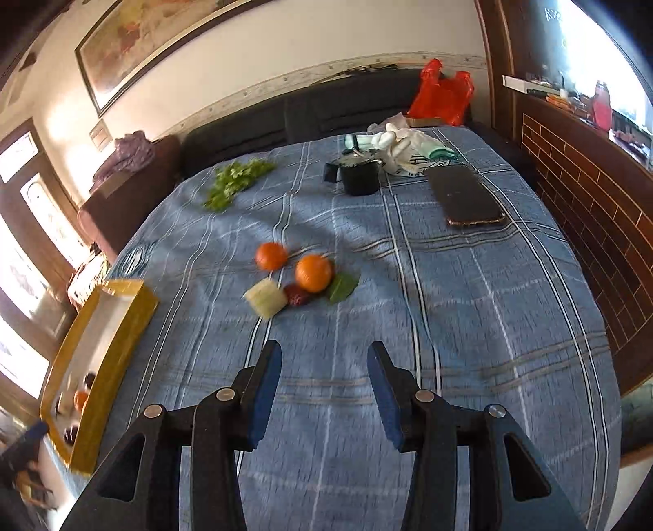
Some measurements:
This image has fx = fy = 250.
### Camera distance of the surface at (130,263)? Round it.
45 centimetres

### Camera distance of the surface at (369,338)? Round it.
21 centimetres

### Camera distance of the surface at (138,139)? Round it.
106 centimetres

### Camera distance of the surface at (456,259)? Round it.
23 centimetres

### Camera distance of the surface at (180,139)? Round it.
153 centimetres

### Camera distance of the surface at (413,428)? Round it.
7 centimetres

